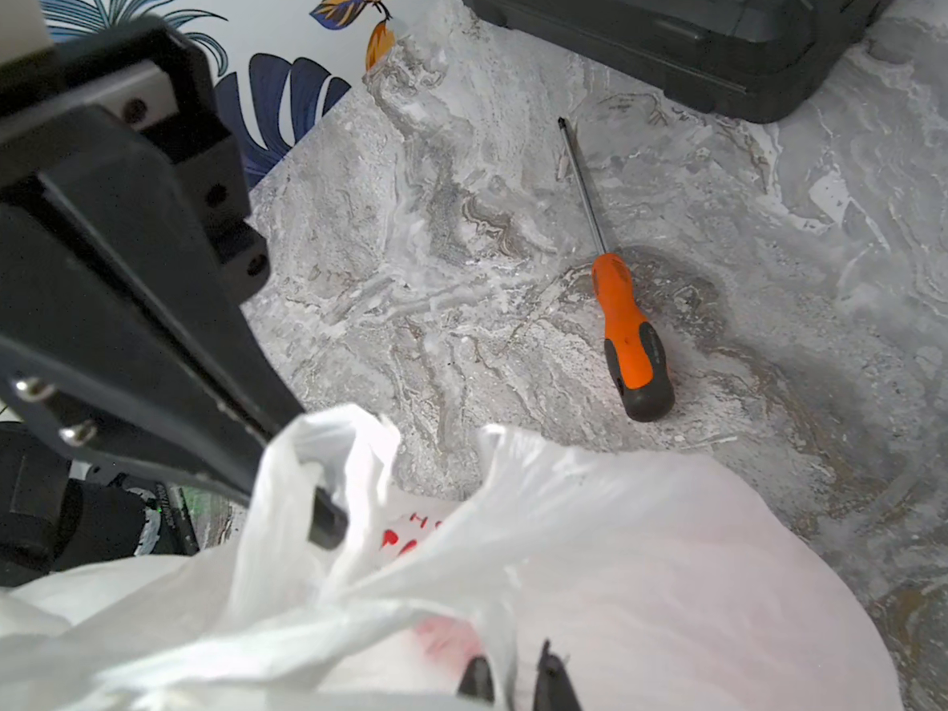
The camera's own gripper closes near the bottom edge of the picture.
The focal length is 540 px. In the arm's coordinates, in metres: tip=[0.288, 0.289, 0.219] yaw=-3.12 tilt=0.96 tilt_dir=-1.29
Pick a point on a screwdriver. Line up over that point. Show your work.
Screwdriver: pixel (634, 349)
Going straight down, the gripper lands at: (662, 672)
Offset right in the image ≈ 0.004 m
Offset up in the image ≈ 0.154 m
Image right, in the arm's axes = (cos(yaw), sin(yaw)) = (cos(-3.12), sin(-3.12)) = (-1.000, -0.022)
Image up, in the arm's axes = (-sin(yaw), cos(yaw)) = (0.022, -1.000)
Move = offset right · image right + offset up · image up = 0.004 · (-1.000, -0.022) + 0.154 · (0.022, -1.000) = (-0.001, -0.154) m
Target = tip + move = (0.288, 0.289) + (-0.001, -0.154) = (0.287, 0.135) m
Length of the move = √((-0.001)² + (-0.154)²) = 0.154 m
Lined up to begin with (within 0.02 m)? 0.154 ≥ 0.02, so no
